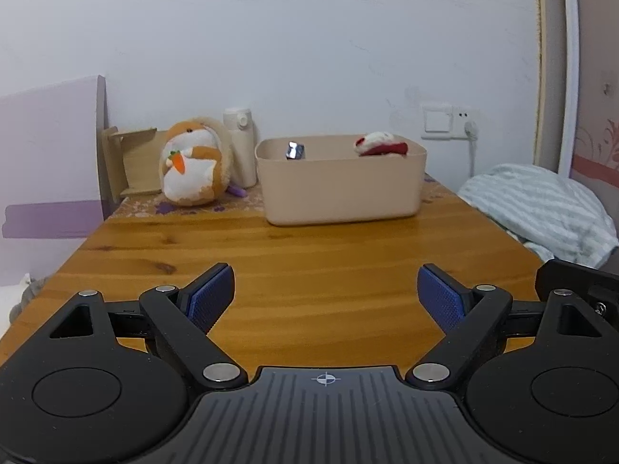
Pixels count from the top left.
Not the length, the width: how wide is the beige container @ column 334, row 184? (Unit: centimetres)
Close to 27.3 centimetres.
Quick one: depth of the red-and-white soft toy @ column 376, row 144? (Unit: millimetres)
It's about 595 millimetres away.
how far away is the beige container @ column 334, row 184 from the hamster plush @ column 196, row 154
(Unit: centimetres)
28.0 centimetres or so.
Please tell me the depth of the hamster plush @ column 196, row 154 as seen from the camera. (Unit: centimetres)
65.0 centimetres, roughly.
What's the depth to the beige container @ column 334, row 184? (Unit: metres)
About 0.567 metres.
